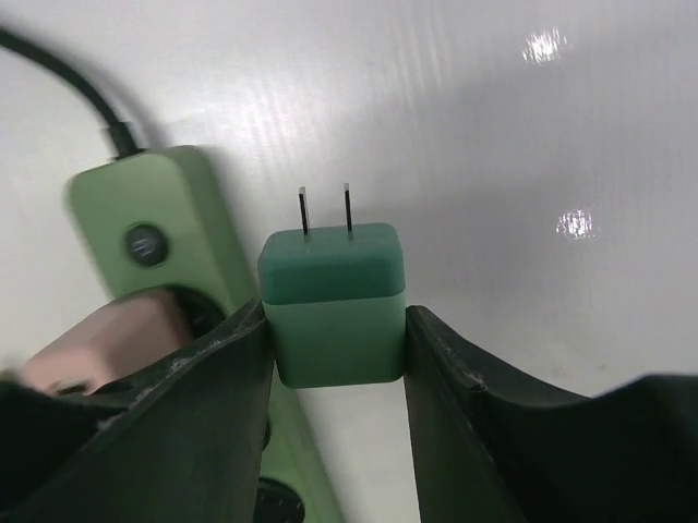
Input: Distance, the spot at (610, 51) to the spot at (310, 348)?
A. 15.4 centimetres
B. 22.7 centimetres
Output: A. 15.4 centimetres
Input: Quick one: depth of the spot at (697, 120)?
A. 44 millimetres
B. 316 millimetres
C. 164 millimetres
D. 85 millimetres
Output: C. 164 millimetres
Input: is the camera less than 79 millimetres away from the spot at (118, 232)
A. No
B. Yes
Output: A. No
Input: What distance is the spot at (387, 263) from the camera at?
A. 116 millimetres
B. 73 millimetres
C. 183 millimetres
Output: A. 116 millimetres
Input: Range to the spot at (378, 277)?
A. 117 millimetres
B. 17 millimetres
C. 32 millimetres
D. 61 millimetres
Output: A. 117 millimetres
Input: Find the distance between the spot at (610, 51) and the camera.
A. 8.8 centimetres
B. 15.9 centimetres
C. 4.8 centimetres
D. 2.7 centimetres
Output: B. 15.9 centimetres
